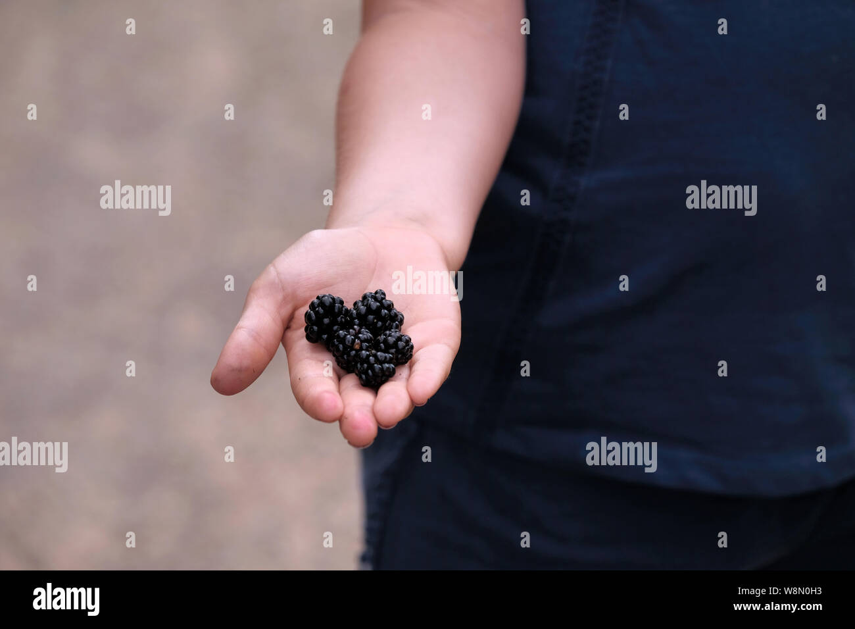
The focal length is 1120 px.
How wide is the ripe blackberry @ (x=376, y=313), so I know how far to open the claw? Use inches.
0.8in
